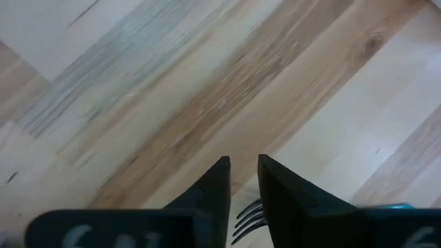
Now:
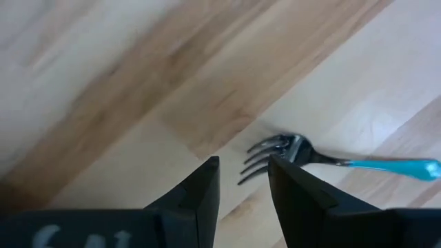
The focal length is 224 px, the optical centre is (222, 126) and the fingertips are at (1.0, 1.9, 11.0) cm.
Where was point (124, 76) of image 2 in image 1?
[140, 164]
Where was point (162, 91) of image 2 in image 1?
[168, 171]
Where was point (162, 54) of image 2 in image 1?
[168, 146]
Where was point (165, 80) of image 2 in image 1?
[171, 163]
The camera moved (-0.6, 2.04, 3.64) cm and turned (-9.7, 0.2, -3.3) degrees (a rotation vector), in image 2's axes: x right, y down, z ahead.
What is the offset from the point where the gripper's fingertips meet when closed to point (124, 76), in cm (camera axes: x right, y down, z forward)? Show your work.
Match in image 1: (140, 164)
Lens distortion: small
Without the rotation = (140, 164) rotated by (9.7, -0.2, 3.3) degrees = (139, 121)
Disparity in y = 121 − 76 = 45 px
Pixels from centre = 121 − 126 = -5 px
Depth = (focal length × move down − pixels from centre × move ahead) ÷ disparity = (224 × 2.04 − (-5) × 3.64) ÷ 45 = (456.96 − (-18.2)) ÷ 45 = 475.16 ÷ 45 = 10.6 cm
Right of the camera = (x − centre x) × depth ÷ focal length = (124 − 222) × 10.6 ÷ 224 = -4.6 cm
Down from the camera = (y − centre y) × depth ÷ focal length = (76 − 126) × 10.6 ÷ 224 = -2.4 cm
From the fingertips = (right, down, depth) − fingertips = (-4.6, -2.4, 10.6) − (1.0, 1.9, 11.0) = (-5.6, -4.3, -0.4) cm
Would closing now pinch that exact spot? no
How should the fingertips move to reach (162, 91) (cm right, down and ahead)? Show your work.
Match in image 1: (168, 171)
Lens distortion: small
Without the rotation = (168, 171) rotated by (9.7, -0.2, 3.3) degrees = (167, 129)
Disparity in y = 129 − 91 = 38 px
Pixels from centre = 129 − 126 = 3 px
Depth = (focal length × move down − pixels from centre × move ahead) ÷ disparity = (224 × 2.04 − 3 × 3.64) ÷ 38 = (456.96 − 10.92) ÷ 38 = 446.04 ÷ 38 = 11.7 cm
Right of the camera = (x − centre x) × depth ÷ focal length = (162 − 222) × 11.7 ÷ 224 = -3.1 cm
Down from the camera = (y − centre y) × depth ÷ focal length = (91 − 126) × 11.7 ÷ 224 = -1.8 cm
From the fingertips = (right, down, depth) − fingertips = (-3.1, -1.8, 11.7) − (1.0, 1.9, 11.0) = (-4.1, -3.7, 0.7) cm
Would closing now pinch that exact spot? no
